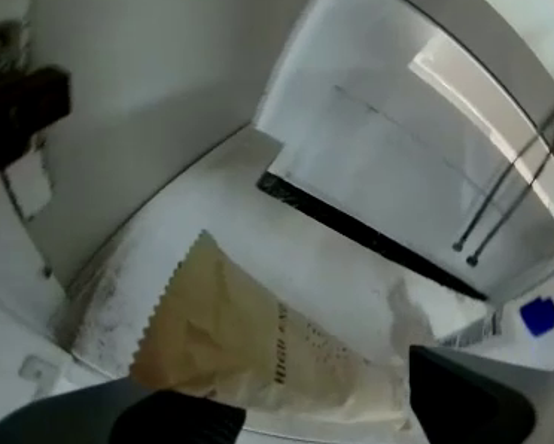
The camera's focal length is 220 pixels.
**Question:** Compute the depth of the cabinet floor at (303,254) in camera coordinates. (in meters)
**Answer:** That's 0.227 meters.

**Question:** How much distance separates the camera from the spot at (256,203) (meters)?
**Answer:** I'd say 0.255 meters.

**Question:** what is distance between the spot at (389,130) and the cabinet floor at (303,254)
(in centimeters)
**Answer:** Estimated: 32.2 centimeters.

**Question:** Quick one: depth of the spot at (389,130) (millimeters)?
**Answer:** The camera is 383 millimeters from the spot at (389,130).

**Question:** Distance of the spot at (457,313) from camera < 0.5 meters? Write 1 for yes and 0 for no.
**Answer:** 1

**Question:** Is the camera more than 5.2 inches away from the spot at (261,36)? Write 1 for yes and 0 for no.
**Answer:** 1

